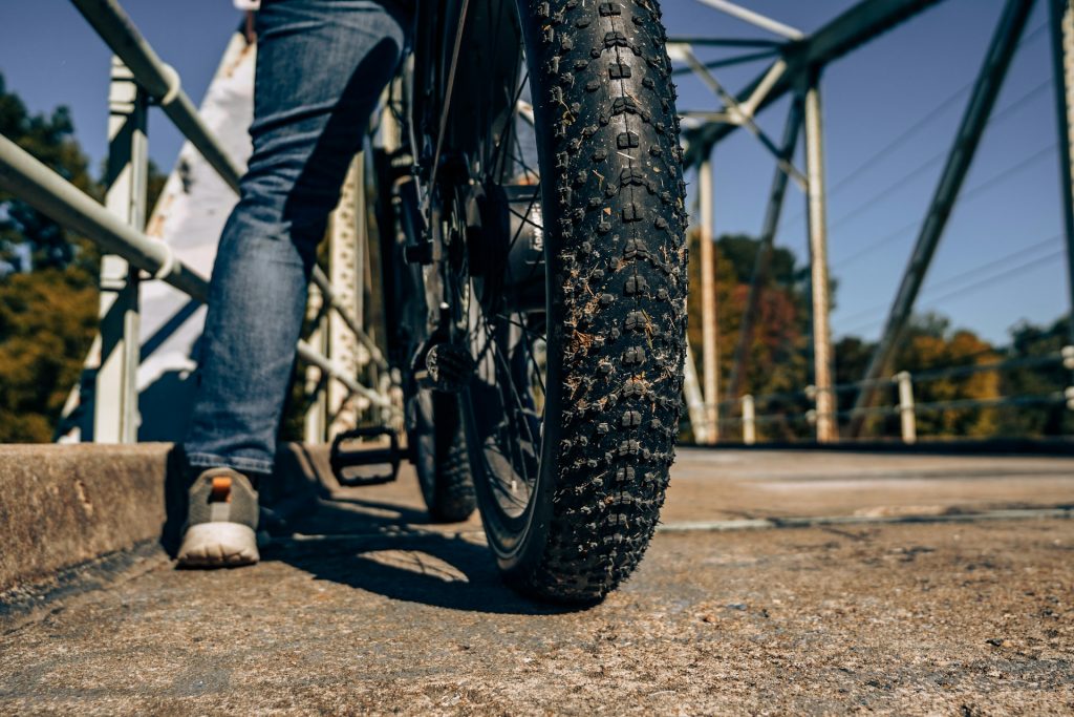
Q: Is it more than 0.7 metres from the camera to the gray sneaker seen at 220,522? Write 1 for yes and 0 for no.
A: 1
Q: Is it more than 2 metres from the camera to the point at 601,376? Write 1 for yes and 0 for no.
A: 0
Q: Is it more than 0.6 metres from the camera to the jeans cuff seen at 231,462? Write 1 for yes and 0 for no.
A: 1
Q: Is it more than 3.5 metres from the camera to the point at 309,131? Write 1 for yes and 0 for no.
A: 0
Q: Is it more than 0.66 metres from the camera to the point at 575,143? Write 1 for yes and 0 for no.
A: 1
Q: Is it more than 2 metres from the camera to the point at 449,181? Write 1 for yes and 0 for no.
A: 0
